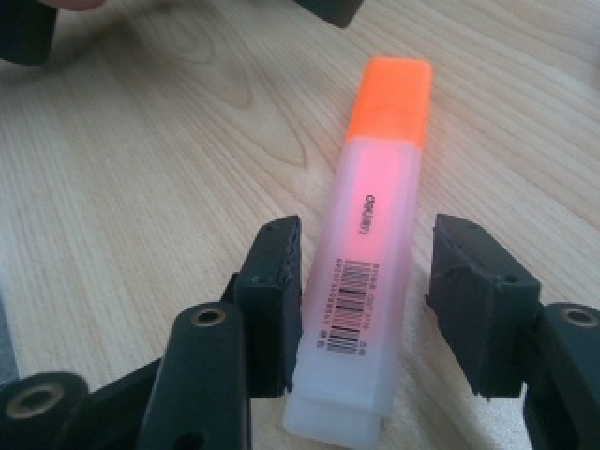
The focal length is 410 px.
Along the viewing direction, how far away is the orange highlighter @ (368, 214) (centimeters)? Depth: 10.7 cm.
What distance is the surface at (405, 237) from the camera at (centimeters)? Its depth is about 10.4 cm.
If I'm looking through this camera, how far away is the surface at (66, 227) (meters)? Looks like 0.139 m.
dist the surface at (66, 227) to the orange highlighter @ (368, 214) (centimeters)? That's roughly 10.0 cm.
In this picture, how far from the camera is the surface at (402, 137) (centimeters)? 12.0 cm or so.
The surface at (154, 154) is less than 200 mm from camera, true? Yes.
